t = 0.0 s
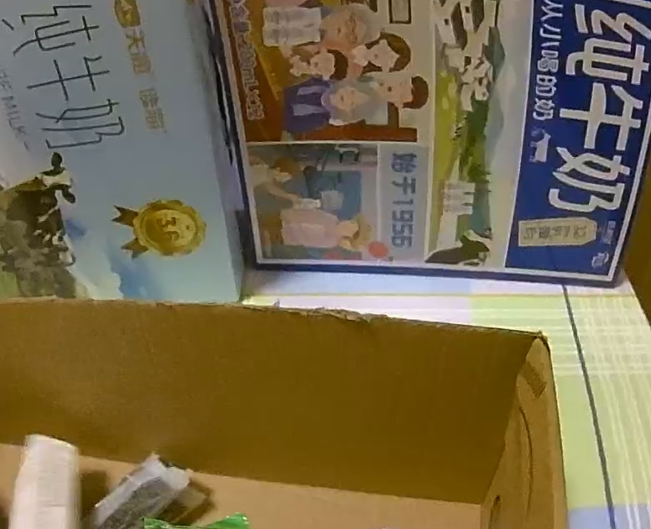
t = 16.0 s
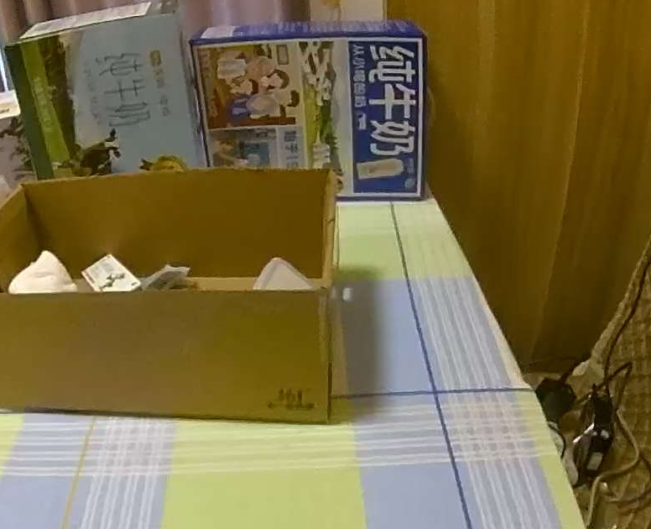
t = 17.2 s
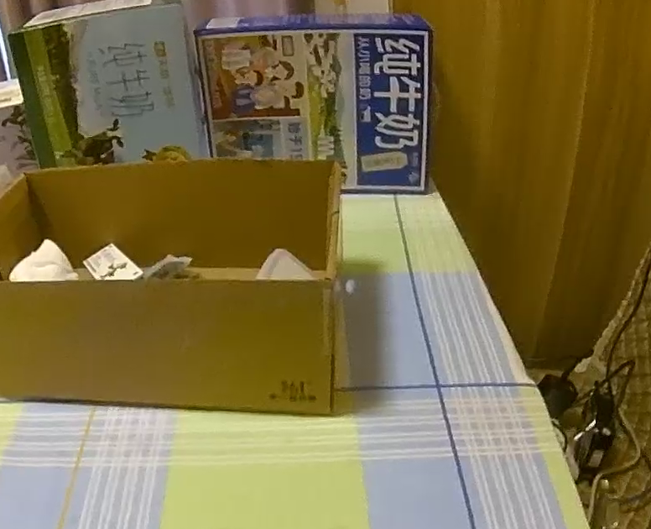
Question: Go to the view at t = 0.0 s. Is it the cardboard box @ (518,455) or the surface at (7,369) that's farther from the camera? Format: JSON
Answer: {"value": "surface at (7,369)"}

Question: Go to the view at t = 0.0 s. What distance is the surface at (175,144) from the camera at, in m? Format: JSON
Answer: {"value_m": 0.357}

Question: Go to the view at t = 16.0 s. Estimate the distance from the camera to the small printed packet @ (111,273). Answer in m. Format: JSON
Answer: {"value_m": 0.609}

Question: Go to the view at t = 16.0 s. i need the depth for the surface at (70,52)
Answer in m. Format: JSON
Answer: {"value_m": 0.648}

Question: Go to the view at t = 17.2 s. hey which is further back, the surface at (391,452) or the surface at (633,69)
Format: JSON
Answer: {"value": "surface at (633,69)"}

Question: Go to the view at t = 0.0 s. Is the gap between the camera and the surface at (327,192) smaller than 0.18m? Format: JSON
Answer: {"value": false}

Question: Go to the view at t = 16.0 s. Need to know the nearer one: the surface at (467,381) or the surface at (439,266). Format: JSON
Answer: {"value": "surface at (467,381)"}

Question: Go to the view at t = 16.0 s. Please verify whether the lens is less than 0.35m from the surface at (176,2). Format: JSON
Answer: {"value": false}

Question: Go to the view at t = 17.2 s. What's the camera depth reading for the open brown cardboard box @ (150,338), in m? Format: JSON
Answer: {"value_m": 0.454}

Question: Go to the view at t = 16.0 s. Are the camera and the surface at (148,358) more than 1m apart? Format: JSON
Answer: {"value": false}

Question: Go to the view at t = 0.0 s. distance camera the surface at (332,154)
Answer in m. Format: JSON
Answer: {"value_m": 0.403}

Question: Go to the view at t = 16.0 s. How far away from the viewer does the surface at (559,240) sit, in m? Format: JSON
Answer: {"value_m": 1.012}

